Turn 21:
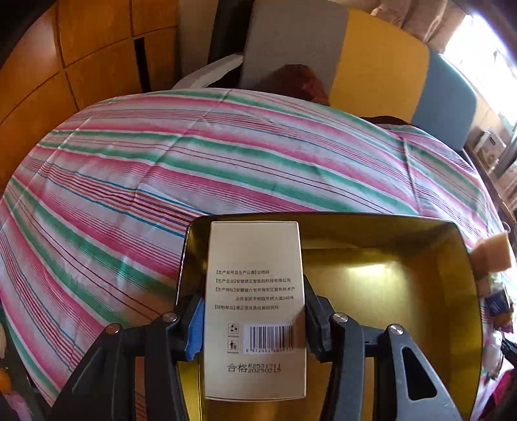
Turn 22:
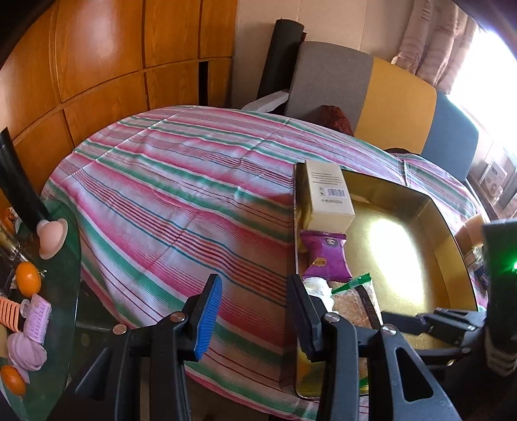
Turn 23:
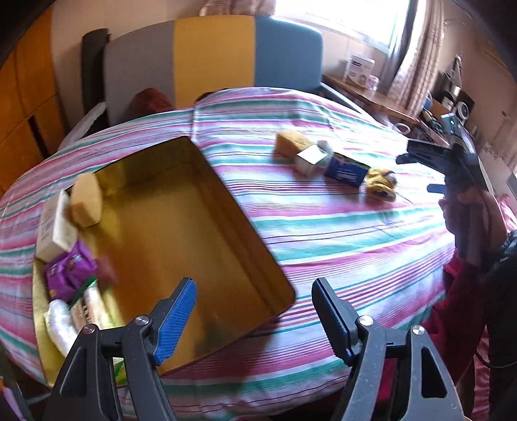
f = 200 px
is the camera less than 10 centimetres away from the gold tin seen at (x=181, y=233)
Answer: no
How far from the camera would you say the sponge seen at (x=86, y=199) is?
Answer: 19.5 centimetres
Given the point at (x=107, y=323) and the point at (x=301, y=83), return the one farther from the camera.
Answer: the point at (x=301, y=83)
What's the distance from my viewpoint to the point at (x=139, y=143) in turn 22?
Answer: 39.0 centimetres
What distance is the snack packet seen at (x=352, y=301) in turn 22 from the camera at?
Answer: 16.3 centimetres
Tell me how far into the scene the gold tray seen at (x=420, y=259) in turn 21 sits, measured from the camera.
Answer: 16.8 centimetres
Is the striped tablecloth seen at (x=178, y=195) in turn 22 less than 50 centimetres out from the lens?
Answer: yes
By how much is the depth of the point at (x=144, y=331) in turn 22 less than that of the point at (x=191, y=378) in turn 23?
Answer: 7.2 centimetres
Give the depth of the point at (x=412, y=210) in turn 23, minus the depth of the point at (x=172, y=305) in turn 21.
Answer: 17.2 centimetres
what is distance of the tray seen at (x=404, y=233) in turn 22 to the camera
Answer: 26.2 centimetres
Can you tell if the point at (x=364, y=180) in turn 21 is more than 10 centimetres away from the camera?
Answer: yes
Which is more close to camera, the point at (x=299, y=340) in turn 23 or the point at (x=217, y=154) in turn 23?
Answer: the point at (x=299, y=340) in turn 23
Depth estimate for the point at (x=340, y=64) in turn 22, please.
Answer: 66.1 centimetres
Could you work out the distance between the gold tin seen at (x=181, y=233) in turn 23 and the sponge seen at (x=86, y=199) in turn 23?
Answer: 15.0 centimetres
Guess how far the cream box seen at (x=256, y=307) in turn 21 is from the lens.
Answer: 8.5 centimetres
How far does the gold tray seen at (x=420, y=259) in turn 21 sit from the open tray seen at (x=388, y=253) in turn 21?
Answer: 5.8 centimetres
